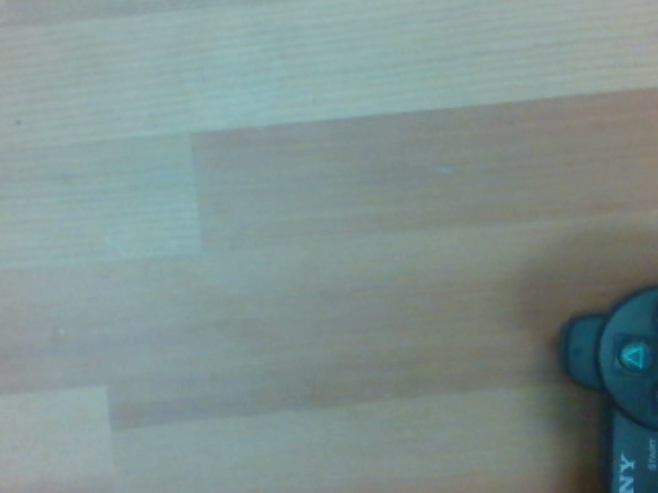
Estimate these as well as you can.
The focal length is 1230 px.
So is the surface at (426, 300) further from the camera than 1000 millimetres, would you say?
no
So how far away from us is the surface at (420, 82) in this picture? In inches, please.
16.2 inches
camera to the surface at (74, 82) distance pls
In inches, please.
16.1 inches
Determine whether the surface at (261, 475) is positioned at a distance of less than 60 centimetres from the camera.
yes
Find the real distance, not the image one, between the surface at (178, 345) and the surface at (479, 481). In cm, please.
11.0 centimetres
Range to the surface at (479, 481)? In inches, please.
16.5 inches
